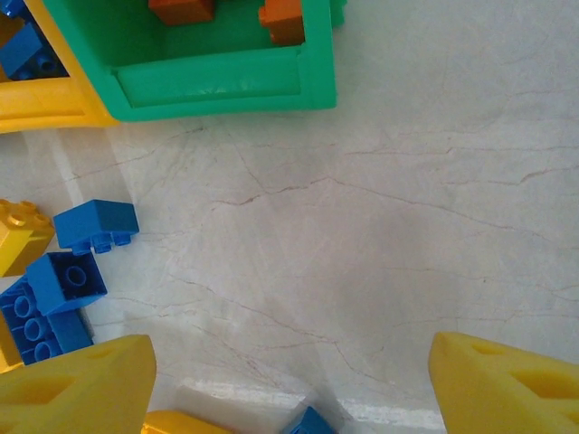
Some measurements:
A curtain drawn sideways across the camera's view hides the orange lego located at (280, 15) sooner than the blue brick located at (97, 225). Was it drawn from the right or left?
Right.
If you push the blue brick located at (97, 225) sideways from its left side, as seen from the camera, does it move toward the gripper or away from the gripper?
Toward the gripper.
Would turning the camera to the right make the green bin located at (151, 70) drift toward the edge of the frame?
Yes.
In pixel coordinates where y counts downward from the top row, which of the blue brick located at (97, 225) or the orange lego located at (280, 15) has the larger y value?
The blue brick.
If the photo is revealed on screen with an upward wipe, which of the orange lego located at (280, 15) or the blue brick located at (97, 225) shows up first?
The blue brick.
